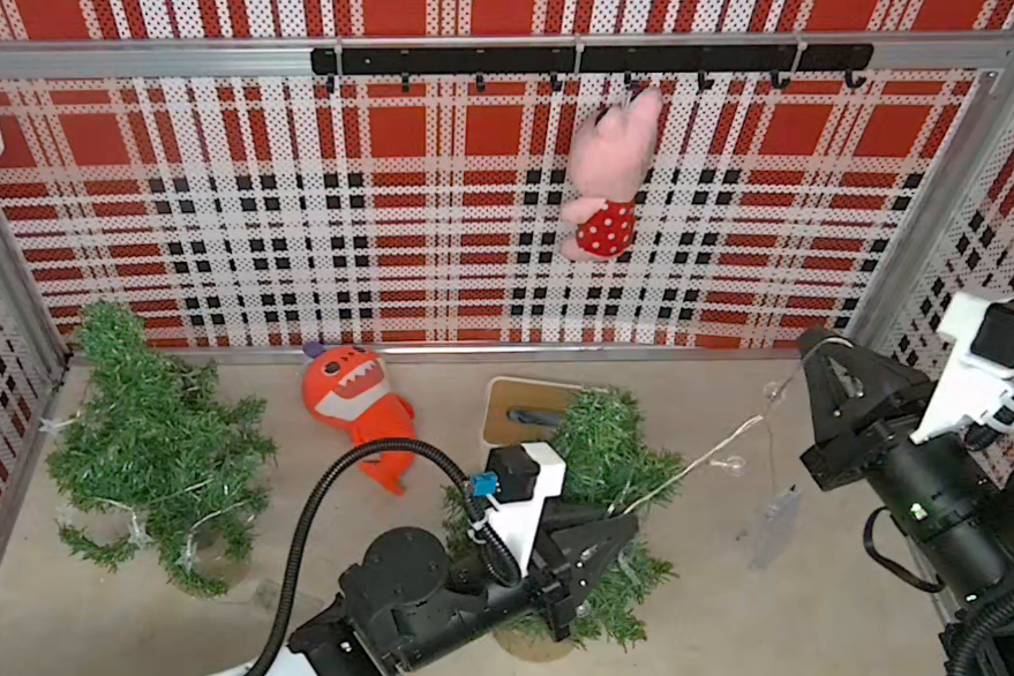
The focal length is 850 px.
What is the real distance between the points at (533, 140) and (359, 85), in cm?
21.9
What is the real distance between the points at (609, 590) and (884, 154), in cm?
69.6
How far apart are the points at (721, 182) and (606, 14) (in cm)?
28.3
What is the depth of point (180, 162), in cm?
103.9
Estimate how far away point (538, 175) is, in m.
1.069
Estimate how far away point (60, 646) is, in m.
0.953
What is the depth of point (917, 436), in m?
0.507
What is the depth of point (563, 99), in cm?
98.4
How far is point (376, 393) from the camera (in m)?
1.084
